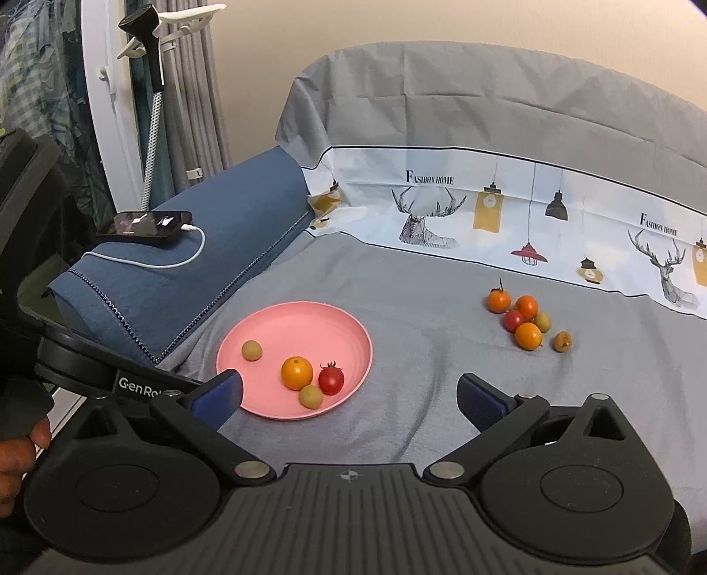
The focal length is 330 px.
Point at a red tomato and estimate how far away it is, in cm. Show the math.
Pixel: (330, 379)
Edge pixels: (318, 383), (344, 374)
Apparent span = √((344 - 318)² + (383 - 374)²) = 28 px
True span ≈ 3.2 cm
Distance from the camera = focal length × true span / apparent span = 330 × 3.2 / 28 = 37.7 cm
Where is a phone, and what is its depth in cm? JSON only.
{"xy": [146, 224], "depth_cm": 41.0}
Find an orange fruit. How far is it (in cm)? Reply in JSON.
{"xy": [297, 373], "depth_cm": 37.1}
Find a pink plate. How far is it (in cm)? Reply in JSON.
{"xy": [305, 321], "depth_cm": 47.7}
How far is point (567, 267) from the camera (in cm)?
56.6
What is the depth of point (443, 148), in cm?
66.4
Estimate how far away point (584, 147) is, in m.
0.558
